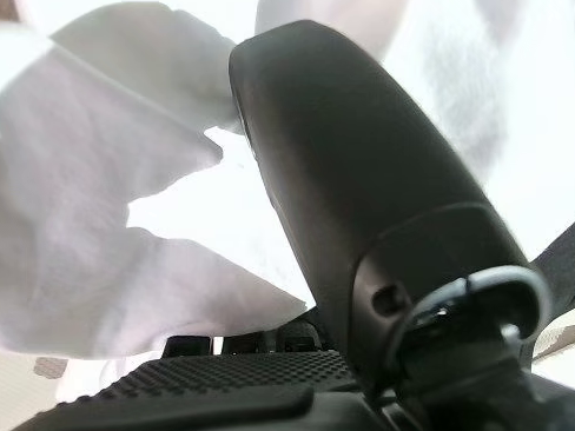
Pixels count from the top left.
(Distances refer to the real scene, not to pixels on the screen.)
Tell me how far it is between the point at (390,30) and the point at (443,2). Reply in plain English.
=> Around 2.1 centimetres, point to point.
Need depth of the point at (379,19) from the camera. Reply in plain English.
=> That's 12.8 centimetres.
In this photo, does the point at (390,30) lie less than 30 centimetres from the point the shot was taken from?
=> Yes.
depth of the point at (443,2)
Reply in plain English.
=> About 13.1 centimetres.
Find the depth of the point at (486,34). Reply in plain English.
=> Close to 13.6 centimetres.
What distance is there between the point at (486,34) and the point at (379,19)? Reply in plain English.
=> My estimate is 4.0 centimetres.
